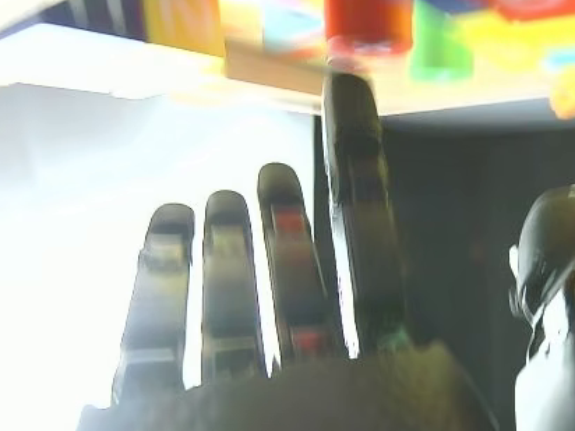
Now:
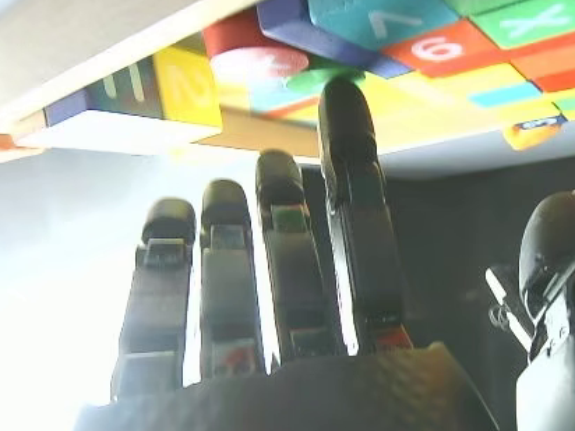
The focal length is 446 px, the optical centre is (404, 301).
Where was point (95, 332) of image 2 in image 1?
[79, 279]
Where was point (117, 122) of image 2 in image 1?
[86, 40]
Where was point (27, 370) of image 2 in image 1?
[3, 315]
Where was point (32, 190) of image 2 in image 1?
[9, 114]
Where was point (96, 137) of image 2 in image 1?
[63, 62]
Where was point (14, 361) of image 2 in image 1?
out of view
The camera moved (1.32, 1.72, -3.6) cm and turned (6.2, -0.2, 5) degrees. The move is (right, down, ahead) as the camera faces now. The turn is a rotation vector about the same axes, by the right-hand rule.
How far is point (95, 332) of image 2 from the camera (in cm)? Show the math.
In image 1: (79, 279)
Lens distortion: too large to triangulate
Depth ≈ 42.5 cm
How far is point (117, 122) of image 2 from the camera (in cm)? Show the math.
In image 1: (86, 40)
Lens distortion: too large to triangulate
Depth ≈ 17.4 cm
